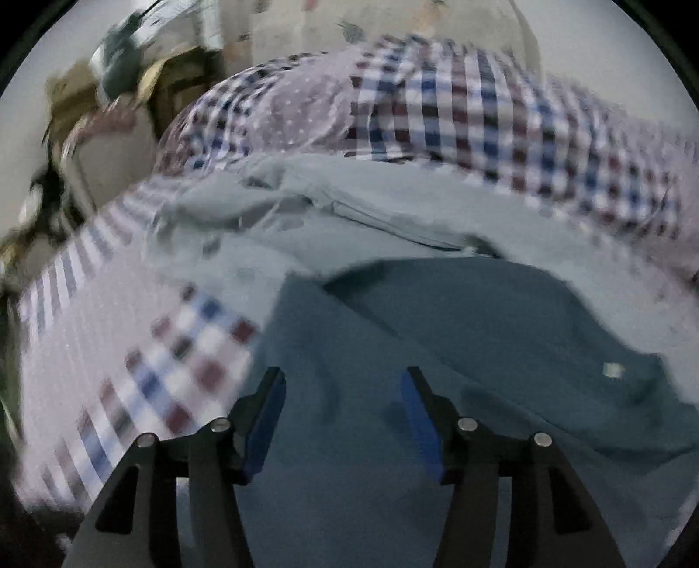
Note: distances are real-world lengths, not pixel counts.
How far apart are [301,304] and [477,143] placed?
355 millimetres

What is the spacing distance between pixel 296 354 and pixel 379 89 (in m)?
0.391

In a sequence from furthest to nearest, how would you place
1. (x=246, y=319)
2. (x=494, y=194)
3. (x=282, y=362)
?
(x=494, y=194)
(x=246, y=319)
(x=282, y=362)

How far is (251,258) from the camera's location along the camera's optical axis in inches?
9.82

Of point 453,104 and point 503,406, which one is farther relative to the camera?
point 453,104

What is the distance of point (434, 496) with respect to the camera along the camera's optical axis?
115mm

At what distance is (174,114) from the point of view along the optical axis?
73.7 centimetres

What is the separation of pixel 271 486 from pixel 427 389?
108 millimetres

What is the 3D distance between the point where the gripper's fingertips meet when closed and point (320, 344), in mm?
56

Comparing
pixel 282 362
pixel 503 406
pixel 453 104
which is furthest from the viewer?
pixel 453 104

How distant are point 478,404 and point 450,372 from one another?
0.093 feet

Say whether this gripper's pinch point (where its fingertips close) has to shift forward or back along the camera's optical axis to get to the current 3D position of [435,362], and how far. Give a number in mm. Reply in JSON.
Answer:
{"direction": "forward", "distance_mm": 32}

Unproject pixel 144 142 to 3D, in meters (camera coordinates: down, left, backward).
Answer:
(-0.640, 0.805, -0.707)

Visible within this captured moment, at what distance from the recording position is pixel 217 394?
0.183 m

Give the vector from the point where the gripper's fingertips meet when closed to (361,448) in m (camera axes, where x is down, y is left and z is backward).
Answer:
(0.047, -0.008, -0.008)

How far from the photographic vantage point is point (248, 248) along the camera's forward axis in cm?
25.7

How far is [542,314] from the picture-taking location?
15.3 cm

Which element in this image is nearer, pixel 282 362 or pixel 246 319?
pixel 282 362

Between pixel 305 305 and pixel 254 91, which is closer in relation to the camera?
pixel 305 305

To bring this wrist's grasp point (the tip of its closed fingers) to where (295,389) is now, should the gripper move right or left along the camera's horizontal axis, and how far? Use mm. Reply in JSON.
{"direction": "left", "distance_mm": 33}

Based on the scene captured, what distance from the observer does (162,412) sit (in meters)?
0.170

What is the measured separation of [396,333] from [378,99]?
1.173ft

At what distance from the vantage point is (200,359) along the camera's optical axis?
20.3cm

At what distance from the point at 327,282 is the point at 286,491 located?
0.494 feet

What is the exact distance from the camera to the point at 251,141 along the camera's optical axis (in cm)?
43.6

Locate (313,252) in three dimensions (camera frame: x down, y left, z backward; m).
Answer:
(-0.046, 0.029, -0.244)

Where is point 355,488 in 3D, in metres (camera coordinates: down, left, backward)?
(0.102, -0.006, -0.122)
